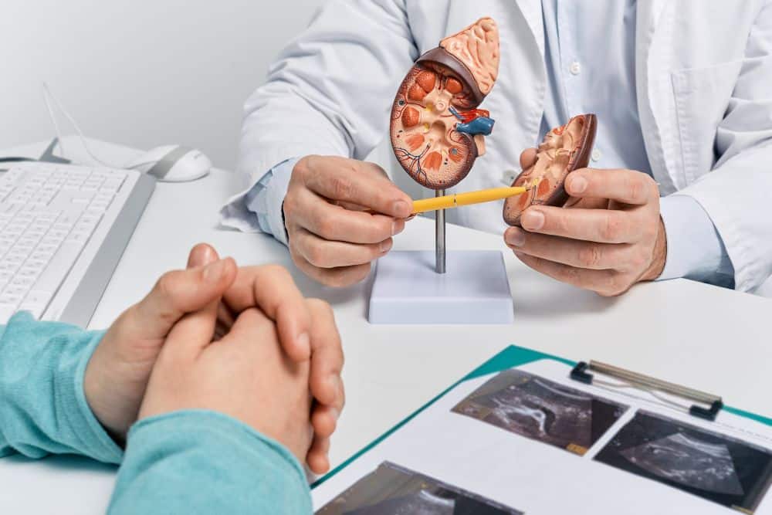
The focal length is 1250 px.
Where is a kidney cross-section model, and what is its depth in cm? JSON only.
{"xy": [446, 107], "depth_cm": 86.5}
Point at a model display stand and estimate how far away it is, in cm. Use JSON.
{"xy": [440, 166], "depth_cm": 87.5}
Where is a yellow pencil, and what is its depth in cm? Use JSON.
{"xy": [465, 198], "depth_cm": 84.9}
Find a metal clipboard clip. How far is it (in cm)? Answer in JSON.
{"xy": [651, 386], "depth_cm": 75.3}
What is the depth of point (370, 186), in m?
0.859
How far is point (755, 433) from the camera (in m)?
0.718
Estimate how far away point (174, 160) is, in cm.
117.5
